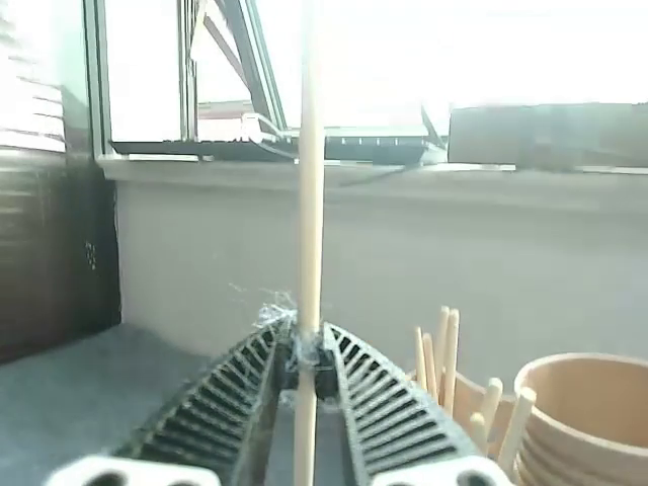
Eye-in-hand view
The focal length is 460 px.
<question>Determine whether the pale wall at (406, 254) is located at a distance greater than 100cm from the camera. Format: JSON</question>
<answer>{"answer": false}</answer>
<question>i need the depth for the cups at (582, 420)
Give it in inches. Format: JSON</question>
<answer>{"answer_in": 8.1}</answer>
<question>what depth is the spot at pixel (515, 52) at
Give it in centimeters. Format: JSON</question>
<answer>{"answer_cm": 72.2}</answer>
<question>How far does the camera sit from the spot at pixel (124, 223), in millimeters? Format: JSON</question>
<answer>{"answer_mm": 718}</answer>
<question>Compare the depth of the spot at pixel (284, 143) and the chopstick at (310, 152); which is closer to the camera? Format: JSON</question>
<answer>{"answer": "chopstick at (310, 152)"}</answer>
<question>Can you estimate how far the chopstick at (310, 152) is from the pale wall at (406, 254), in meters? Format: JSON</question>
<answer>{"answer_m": 0.394}</answer>
